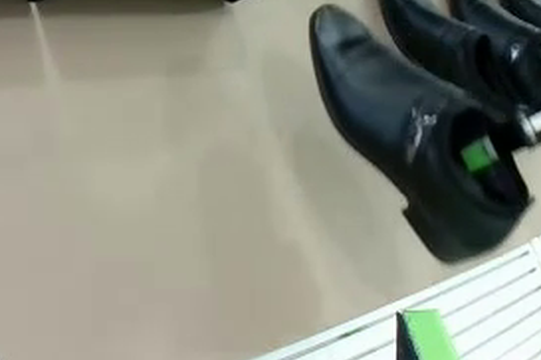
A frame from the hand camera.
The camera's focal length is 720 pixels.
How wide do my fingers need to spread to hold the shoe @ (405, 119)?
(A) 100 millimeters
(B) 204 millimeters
(A) 100 millimeters
